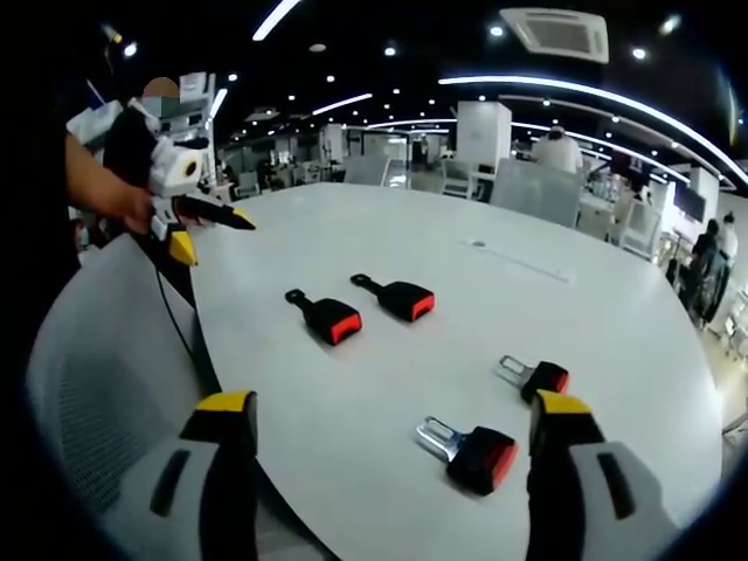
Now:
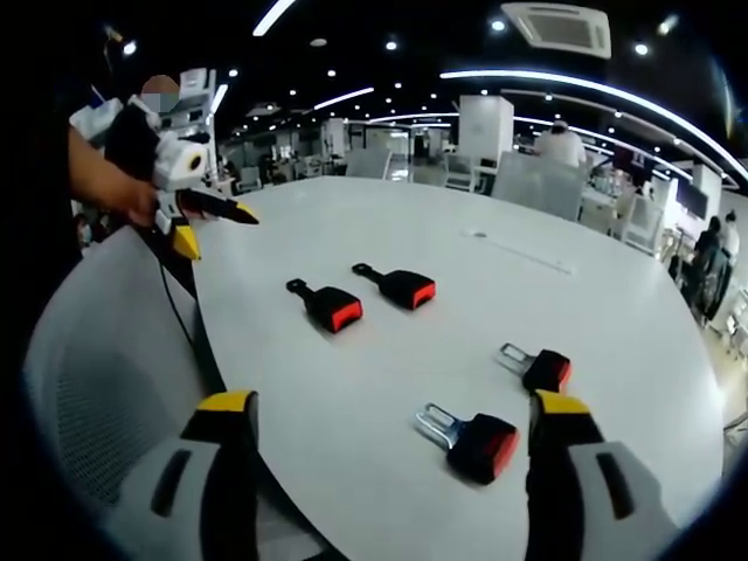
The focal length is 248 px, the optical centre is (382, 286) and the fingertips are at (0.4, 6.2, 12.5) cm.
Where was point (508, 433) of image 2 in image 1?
[507, 445]
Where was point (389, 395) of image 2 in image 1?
[389, 408]
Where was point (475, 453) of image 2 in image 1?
[474, 465]
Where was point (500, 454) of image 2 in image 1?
[498, 467]
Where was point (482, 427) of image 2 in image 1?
[481, 439]
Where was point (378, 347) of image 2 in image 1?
[377, 360]
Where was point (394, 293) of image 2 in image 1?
[393, 305]
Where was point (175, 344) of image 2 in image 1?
[174, 354]
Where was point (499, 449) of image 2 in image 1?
[497, 462]
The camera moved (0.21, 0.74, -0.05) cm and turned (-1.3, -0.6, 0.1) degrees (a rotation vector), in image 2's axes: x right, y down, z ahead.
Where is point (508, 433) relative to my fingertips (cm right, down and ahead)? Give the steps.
Match in image 1: (507, 445)
Lens distortion: too large to triangulate
Depth ≈ 14.5 cm
Right of the camera ≈ 9.5 cm
Down from the camera ≈ 11.1 cm
From the fingertips = (right, down, depth) − fingertips = (9.5, 11.1, 14.5) − (0.4, 6.2, 12.5) = (9.1, 4.9, 2.0) cm
If I closed now, would that point be between the fingertips? no
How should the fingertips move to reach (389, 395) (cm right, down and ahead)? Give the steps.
Match in image 1: (389, 408)
Lens distortion: small
Corrected for the turn = (389, 408) rotated by (1.3, 0.6, -0.1) degrees = (392, 401)
Parallax in y = 401 − 395 = 6 px, too small to triangulate
Depth ≈ 21.7 cm
Right of the camera ≈ 0.7 cm
Down from the camera ≈ 10.3 cm
From the fingertips = (right, down, depth) − fingertips = (0.7, 10.3, 21.7) − (0.4, 6.2, 12.5) = (0.3, 4.1, 9.2) cm
If I closed now, would that point be between the fingertips? no
